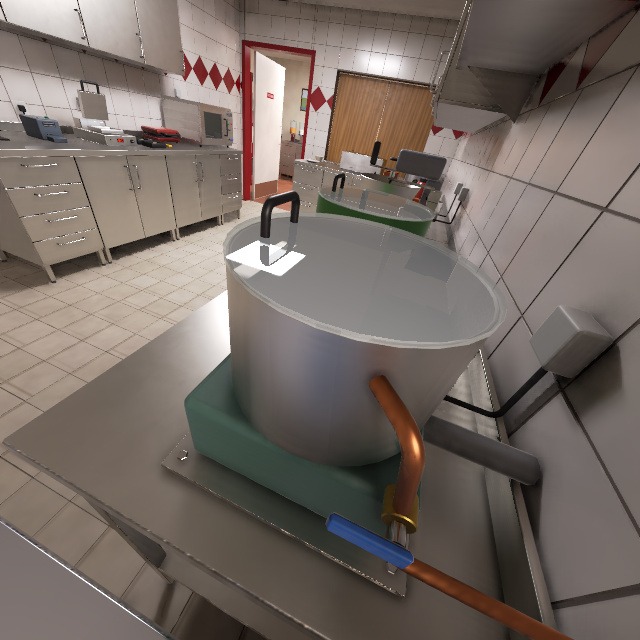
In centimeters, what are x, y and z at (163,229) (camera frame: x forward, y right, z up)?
(273.0, -165.7, 95.8)

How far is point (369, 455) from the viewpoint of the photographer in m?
0.261

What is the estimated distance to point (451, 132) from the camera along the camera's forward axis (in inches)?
130.90

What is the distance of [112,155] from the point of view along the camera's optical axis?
2047mm

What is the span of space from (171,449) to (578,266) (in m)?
0.675

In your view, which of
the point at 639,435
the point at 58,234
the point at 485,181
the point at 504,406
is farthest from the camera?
the point at 58,234

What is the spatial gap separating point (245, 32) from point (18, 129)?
3194 mm

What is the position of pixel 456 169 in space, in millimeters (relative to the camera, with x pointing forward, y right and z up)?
(2555, 1353, 1492)

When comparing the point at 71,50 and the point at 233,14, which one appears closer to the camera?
the point at 71,50

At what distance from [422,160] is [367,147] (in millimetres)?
2890

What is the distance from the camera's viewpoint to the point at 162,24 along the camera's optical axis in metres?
2.352

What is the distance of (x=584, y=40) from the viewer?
0.661 metres

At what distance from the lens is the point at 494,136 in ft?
4.431

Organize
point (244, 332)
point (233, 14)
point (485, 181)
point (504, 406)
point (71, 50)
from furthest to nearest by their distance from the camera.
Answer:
point (233, 14) > point (71, 50) > point (485, 181) > point (504, 406) > point (244, 332)

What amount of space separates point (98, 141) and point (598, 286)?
125.35 inches

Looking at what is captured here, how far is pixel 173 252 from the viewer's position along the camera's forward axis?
2.744m

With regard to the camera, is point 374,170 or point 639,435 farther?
point 374,170

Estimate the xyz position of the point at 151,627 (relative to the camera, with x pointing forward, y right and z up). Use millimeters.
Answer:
(248, -162, -296)

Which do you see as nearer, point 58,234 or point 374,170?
point 58,234

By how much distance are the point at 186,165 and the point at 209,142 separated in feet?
1.769

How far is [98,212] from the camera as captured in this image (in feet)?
6.922

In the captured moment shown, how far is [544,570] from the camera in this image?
0.935ft

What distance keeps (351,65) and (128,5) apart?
2.434 metres
